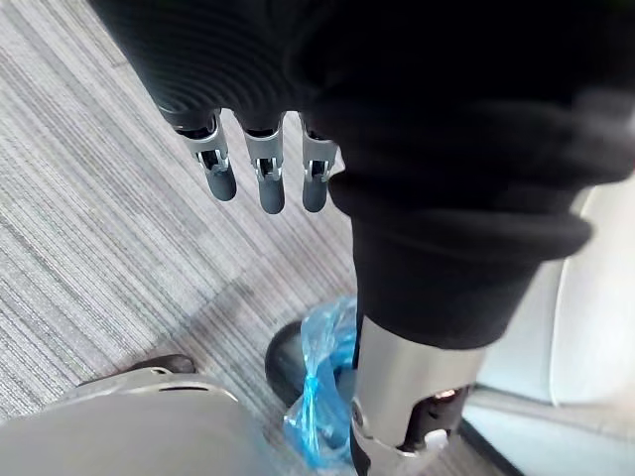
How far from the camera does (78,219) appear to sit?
1.559 ft

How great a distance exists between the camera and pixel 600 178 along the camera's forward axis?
0.052 meters

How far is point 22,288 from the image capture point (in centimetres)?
43.5

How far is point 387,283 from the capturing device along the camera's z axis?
0.214ft

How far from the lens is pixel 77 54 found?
51.6 cm

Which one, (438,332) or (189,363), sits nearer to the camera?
(438,332)

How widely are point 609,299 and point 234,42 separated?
637mm

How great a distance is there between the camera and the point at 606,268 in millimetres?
502

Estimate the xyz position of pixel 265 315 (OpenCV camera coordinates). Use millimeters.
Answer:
(-112, 128, 558)

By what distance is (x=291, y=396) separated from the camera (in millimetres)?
535

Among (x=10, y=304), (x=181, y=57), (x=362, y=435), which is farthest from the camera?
(x=10, y=304)

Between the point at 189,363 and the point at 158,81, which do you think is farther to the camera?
the point at 189,363

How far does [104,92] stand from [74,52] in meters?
0.086

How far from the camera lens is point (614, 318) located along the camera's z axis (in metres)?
0.457

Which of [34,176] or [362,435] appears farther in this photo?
[34,176]

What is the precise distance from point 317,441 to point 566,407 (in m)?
0.408

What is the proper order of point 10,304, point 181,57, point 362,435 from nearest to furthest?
point 181,57 → point 362,435 → point 10,304

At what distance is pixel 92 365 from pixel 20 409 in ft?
0.324

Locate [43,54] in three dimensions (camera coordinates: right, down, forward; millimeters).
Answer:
(-476, -326, 496)

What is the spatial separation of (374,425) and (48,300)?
55.0cm

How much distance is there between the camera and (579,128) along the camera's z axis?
0.048 meters

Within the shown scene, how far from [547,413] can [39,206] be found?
0.877 meters

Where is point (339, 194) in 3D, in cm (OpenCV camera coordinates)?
(0.3, -1.1, 6.5)
